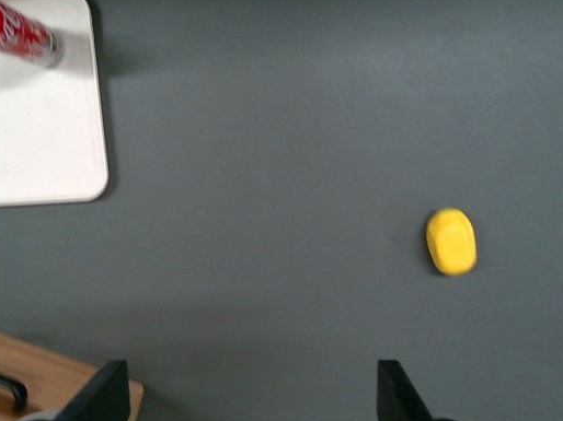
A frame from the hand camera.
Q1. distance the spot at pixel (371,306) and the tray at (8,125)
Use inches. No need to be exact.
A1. The distance is about 21in.

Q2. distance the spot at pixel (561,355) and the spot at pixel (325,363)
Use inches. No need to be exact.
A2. The distance is about 12in.

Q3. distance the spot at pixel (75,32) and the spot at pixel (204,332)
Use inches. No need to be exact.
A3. The distance is about 17in.

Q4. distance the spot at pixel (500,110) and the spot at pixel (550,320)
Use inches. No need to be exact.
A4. The distance is about 11in.

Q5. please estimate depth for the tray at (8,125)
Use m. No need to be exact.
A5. That's 0.55m.

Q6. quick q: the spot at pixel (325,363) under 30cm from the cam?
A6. nope

